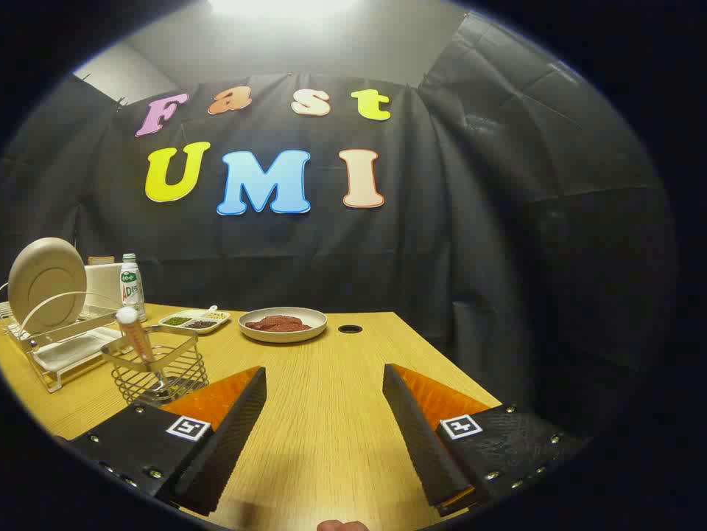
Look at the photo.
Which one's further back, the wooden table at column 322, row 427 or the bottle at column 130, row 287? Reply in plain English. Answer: When the wooden table at column 322, row 427 and the bottle at column 130, row 287 are compared by camera distance, the farther is the bottle.
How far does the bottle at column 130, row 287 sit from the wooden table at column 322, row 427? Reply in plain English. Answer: A straight line from the wooden table at column 322, row 427 to the bottle at column 130, row 287 would be 563 mm long.
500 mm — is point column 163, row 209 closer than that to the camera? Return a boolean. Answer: False
